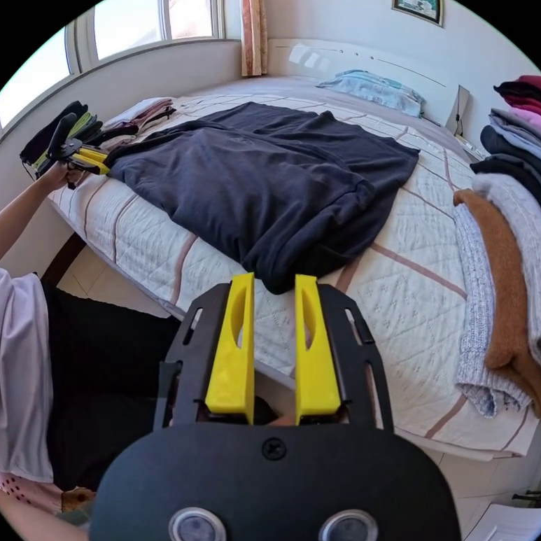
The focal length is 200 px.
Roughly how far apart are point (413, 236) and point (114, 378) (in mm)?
489

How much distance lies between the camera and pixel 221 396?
0.057m

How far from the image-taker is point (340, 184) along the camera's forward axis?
0.252 m

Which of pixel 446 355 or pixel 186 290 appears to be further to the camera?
pixel 186 290

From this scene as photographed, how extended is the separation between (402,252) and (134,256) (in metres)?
0.365

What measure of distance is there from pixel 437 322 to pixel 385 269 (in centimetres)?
7.9

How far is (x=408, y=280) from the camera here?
0.581 ft

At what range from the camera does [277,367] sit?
185 mm

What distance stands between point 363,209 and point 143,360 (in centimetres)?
39.4

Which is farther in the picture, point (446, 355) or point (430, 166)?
point (430, 166)

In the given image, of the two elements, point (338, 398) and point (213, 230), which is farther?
point (213, 230)

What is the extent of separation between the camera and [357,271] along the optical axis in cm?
18.8

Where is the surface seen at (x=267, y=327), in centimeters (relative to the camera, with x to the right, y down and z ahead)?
(-0.3, 5.6, 18.6)

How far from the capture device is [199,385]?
5.9cm

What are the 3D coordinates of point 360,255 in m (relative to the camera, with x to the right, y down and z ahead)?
(0.096, -0.019, 0.198)

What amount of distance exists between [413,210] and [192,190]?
324 millimetres

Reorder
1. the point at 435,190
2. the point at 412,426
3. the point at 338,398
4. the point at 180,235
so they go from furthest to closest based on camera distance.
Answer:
1. the point at 435,190
2. the point at 180,235
3. the point at 412,426
4. the point at 338,398

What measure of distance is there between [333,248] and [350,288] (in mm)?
45

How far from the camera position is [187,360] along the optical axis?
0.226 feet

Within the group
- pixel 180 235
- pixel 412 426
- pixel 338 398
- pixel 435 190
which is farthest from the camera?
pixel 435 190

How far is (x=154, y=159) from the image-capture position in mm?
323

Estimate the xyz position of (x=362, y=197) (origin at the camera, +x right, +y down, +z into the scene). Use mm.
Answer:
(115, -96, 228)

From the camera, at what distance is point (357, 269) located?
18.9 centimetres
